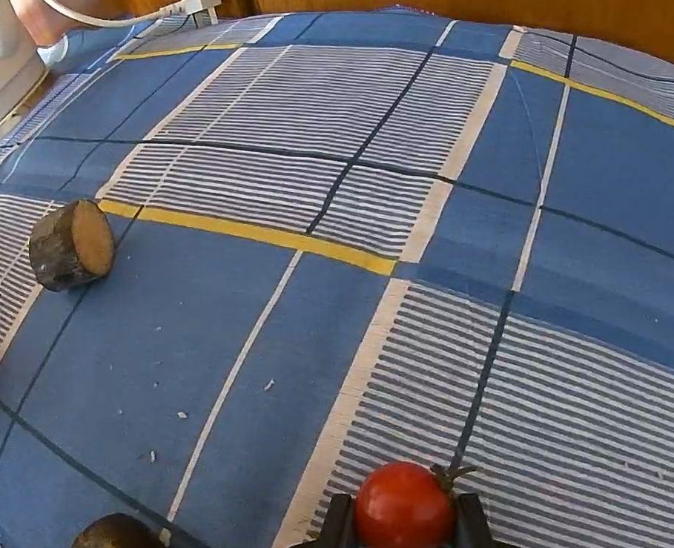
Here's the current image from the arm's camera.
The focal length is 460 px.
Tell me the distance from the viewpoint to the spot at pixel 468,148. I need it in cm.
Approximately 19.1 cm.
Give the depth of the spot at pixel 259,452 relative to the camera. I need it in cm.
It's 13.0 cm away.
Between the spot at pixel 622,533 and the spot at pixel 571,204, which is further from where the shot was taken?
The spot at pixel 571,204 is further.
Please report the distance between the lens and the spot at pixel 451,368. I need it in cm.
Roughly 13.4 cm.
